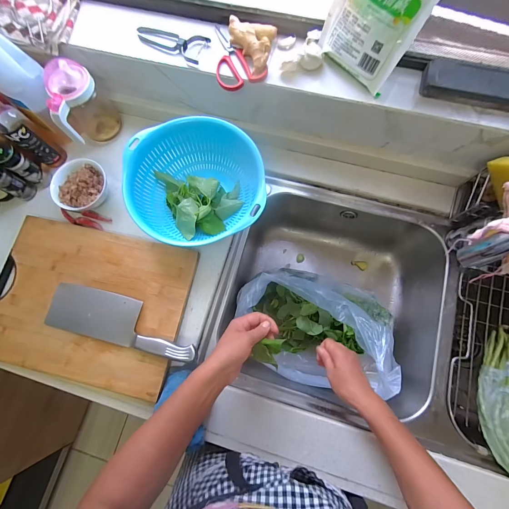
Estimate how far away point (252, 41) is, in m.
0.47
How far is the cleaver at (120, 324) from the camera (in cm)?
50.9
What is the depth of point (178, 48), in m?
0.51
